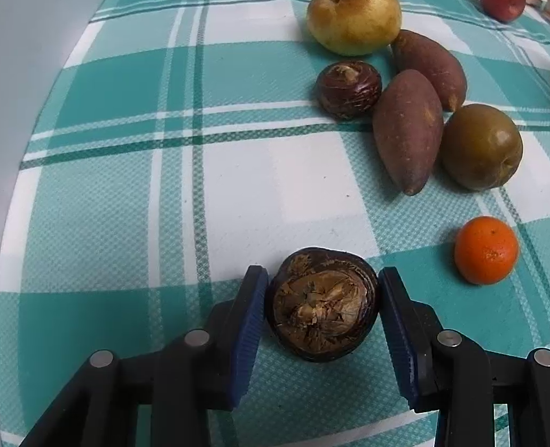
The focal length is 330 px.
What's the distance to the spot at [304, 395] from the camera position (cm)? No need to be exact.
12 centimetres
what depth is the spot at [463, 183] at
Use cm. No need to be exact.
16 centimetres
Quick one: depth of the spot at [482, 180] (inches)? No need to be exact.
6 inches
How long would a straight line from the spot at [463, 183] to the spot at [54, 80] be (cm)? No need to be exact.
29 centimetres
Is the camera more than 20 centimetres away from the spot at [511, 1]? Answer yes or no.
yes
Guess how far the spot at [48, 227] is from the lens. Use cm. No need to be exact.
14 centimetres
